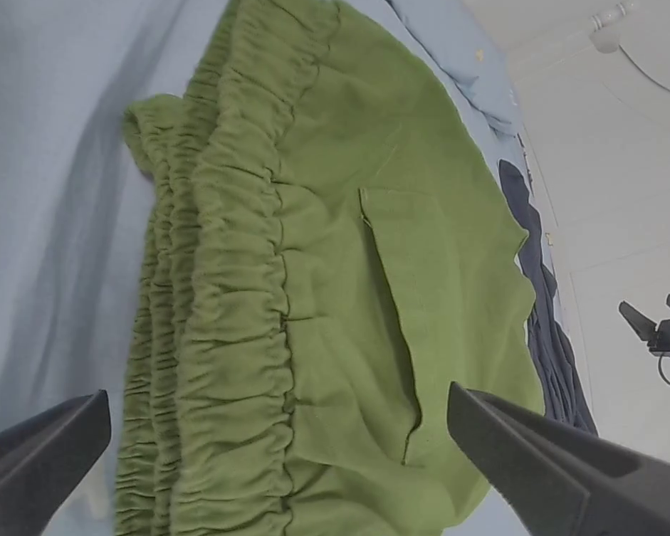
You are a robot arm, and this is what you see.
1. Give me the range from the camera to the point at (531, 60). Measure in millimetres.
1106
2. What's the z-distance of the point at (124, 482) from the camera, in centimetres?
8.8
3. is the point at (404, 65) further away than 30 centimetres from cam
nope
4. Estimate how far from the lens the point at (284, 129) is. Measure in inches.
4.1
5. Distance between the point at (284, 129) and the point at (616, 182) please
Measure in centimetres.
113.4
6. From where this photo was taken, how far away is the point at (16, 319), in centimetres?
7.5
